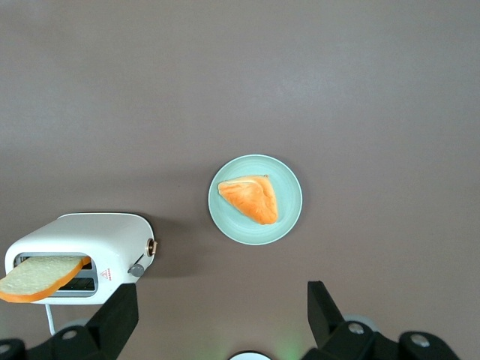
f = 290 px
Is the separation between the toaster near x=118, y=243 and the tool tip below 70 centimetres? yes
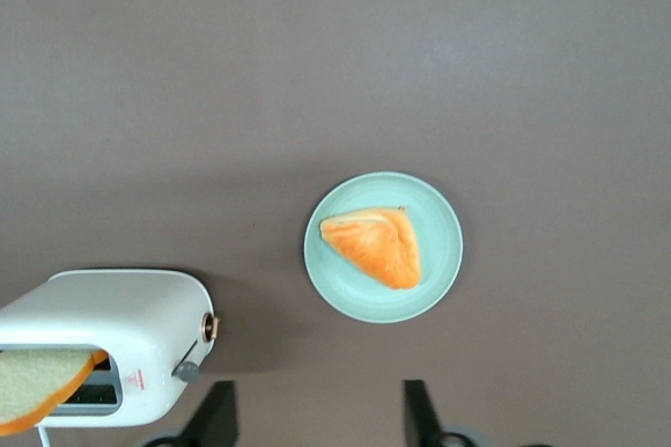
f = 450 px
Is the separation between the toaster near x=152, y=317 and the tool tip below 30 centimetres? no
